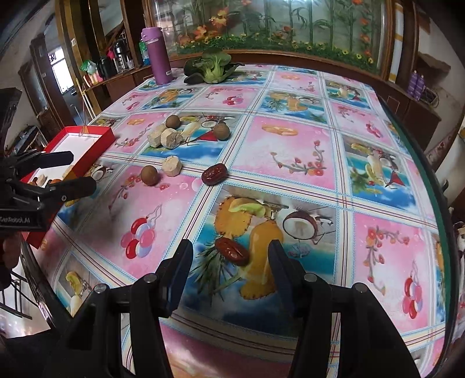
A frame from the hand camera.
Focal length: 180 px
How many centimeters is the purple bottle from the camera along each axis? The axes are x right, y down, z forward; give signed x, y, z. Answer: (-22.8, -44.7, 40.2)
I need the 3D location of the brown longan in the camera's coordinate frame (x right, y down, z forward). What is it in centimeters? Answer: (-9.1, -2.4, 18.7)
Output the position of the pale chunk relative to the camera: x, y, z in centimeters, axes x right, y down, z forward. Answer: (-6.7, -3.5, 19.7)
Give me the signed offset of the dark red date from the camera along each of the axes x right, y down, z forward, in centimeters. Answer: (0.2, 4.3, 13.3)
pos of the green leafy vegetable relative to cam, x right, y down, z forward, in centimeters Answer: (-4.9, -32.2, 36.6)
